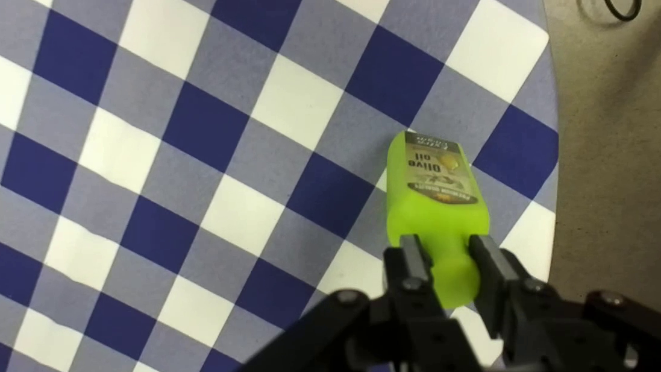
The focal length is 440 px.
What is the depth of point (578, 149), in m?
0.981
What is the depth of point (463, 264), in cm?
15.4
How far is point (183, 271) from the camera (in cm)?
30.0
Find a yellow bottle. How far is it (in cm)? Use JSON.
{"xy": [436, 207], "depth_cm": 17.1}
